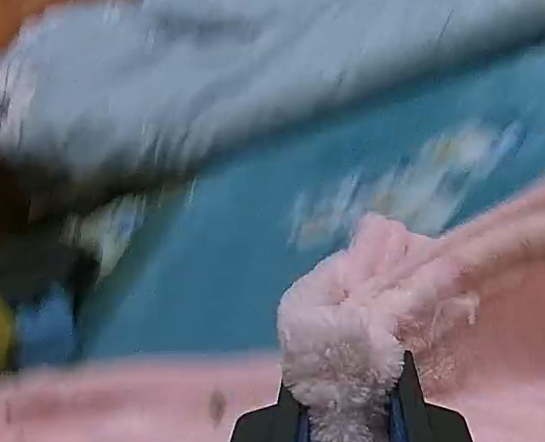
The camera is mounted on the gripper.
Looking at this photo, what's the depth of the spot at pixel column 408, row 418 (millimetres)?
88 millimetres

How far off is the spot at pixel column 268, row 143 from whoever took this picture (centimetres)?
68.0 centimetres

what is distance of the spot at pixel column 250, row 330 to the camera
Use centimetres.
41.1 centimetres

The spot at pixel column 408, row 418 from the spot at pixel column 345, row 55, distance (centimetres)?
60.8 centimetres

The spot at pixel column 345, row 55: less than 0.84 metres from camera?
Yes

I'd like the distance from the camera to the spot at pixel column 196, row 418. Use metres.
0.320 metres

